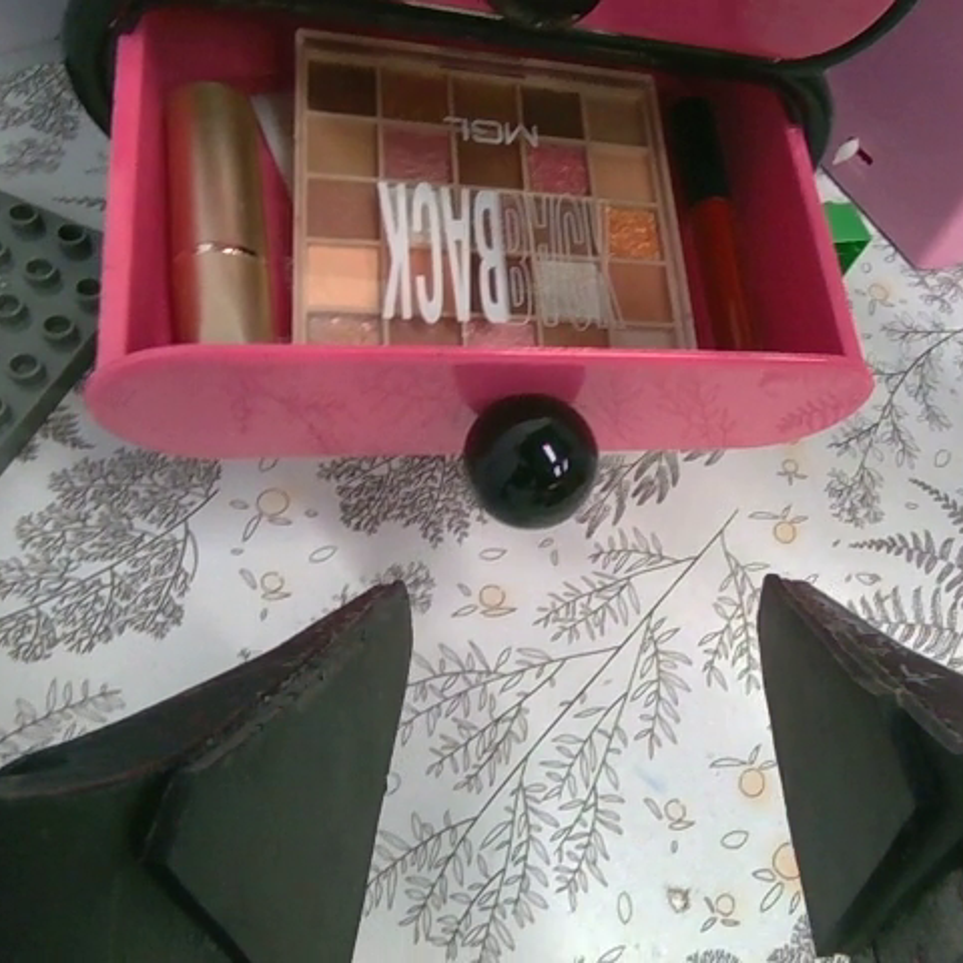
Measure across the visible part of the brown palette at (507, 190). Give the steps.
True size ≈ 10.2 cm
Edges: (295, 188), (668, 193)
Apparent size = sqrt((668 - 295)^2 + (193 - 188)^2) = 373 px
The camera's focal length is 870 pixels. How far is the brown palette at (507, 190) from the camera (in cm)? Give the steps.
Depth = focal length * true size / apparent size = 870 * 10.2 / 373 = 23.8 cm
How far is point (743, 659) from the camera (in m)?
0.279
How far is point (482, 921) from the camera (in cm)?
22.5
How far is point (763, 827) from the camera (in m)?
0.256
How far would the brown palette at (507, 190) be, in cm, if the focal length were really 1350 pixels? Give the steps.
Depth = focal length * true size / apparent size = 1350 * 10.2 / 373 = 36.9 cm
